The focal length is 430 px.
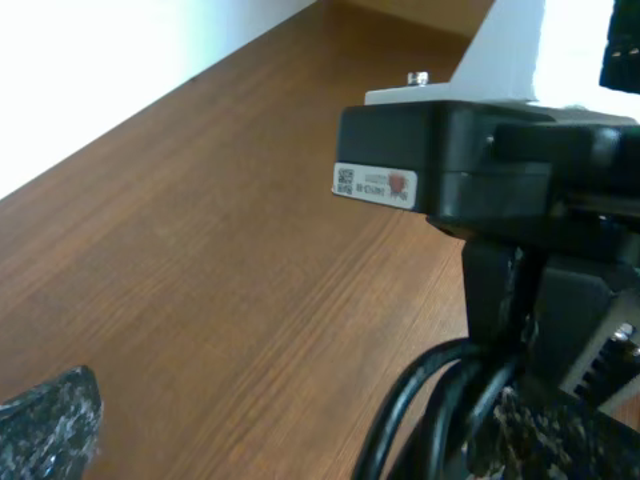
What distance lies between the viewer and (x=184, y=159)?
579mm

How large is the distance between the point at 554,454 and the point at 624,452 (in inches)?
0.75

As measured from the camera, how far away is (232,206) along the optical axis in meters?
0.53

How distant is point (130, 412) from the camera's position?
36.6 centimetres

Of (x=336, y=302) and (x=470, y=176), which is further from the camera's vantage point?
(x=336, y=302)

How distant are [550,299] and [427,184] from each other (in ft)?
0.20

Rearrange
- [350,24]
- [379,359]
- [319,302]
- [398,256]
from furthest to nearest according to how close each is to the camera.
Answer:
[350,24], [398,256], [319,302], [379,359]

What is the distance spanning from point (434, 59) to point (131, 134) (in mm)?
544

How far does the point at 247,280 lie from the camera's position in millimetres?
460

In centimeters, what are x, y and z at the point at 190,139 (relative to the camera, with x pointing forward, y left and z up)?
(60.7, 18.3, 14.2)

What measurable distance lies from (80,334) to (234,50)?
565mm

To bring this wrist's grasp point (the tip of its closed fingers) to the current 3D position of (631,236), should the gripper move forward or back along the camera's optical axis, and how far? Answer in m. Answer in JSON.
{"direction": "forward", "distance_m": 0.018}

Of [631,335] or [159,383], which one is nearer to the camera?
[631,335]

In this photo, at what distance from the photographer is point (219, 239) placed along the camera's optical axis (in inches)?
19.47

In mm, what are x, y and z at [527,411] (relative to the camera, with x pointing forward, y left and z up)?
(91, -43, -36)

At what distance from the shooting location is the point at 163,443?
1.154 feet

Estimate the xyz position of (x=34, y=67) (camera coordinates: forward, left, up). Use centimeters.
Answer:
(48.6, 32.7, 19.8)

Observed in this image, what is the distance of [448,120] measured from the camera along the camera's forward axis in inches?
3.32

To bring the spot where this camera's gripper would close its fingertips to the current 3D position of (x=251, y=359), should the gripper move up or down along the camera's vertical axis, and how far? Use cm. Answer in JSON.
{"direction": "down", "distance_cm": 7.8}

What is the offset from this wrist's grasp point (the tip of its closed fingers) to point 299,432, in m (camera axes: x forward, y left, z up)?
(0.268, 0.015, -0.129)

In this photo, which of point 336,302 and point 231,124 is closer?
point 336,302

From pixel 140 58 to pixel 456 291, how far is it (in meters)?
0.53

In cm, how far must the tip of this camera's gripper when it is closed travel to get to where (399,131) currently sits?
6.1

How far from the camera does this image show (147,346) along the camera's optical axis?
1.330ft

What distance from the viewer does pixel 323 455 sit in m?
0.35

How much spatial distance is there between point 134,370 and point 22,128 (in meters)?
0.33

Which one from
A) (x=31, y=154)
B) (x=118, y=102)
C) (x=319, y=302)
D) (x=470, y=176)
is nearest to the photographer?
(x=470, y=176)
